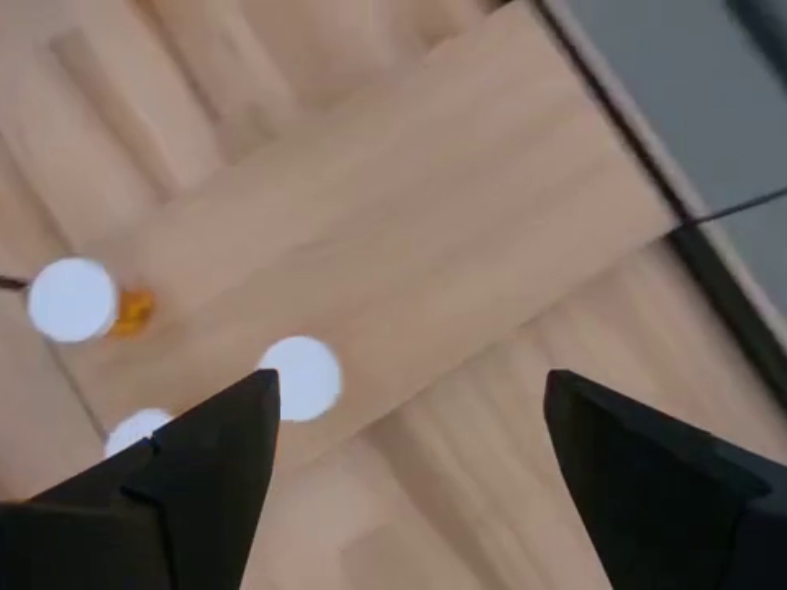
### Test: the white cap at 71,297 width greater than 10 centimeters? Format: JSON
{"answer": false}

